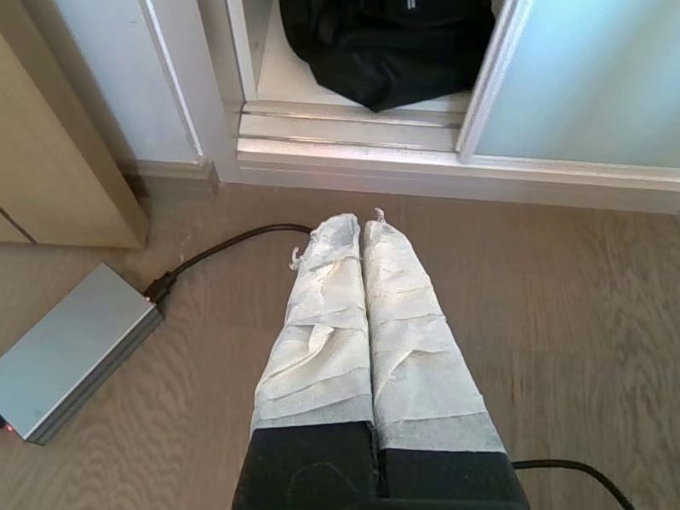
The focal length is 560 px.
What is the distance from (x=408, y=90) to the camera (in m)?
0.760

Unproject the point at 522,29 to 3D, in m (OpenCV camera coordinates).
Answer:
(0.183, -0.227, 0.575)

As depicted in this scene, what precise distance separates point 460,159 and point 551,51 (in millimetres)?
209

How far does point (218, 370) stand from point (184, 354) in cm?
5.1

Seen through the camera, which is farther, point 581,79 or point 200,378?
point 200,378

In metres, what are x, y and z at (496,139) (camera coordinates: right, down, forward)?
(0.203, -0.151, 0.745)

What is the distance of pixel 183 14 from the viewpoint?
543 mm

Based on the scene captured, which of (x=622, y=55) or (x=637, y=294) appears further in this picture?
(x=637, y=294)

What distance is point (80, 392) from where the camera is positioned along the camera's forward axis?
0.664 metres

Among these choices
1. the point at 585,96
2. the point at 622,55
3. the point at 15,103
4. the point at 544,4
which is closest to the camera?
the point at 15,103

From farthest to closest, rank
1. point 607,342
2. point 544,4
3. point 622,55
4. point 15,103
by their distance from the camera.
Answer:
point 607,342 > point 622,55 > point 544,4 > point 15,103

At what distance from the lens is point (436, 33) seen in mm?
781

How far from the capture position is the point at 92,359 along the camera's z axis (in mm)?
663

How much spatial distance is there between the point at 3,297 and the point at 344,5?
0.634m

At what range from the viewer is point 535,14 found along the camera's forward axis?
55.8cm

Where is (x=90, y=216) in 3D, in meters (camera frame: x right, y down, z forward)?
(-0.313, -0.048, 0.678)

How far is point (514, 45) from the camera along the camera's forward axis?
592 millimetres

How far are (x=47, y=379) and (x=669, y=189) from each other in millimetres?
855

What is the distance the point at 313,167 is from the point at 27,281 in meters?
0.441

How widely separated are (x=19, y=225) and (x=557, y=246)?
2.420 ft

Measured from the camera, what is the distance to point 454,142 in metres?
0.798

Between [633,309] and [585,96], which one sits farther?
[633,309]

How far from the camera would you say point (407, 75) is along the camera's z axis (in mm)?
747
